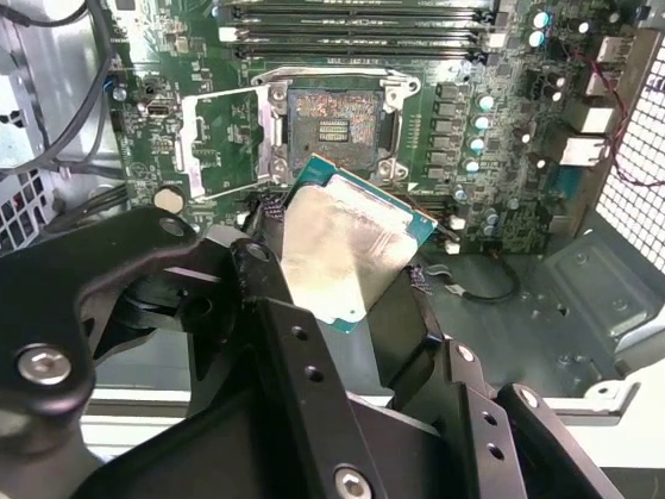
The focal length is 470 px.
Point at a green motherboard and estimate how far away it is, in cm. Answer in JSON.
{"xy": [471, 107], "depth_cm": 29.3}
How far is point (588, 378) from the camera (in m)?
0.235
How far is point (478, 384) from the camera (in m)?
0.109
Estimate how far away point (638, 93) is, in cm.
25.3
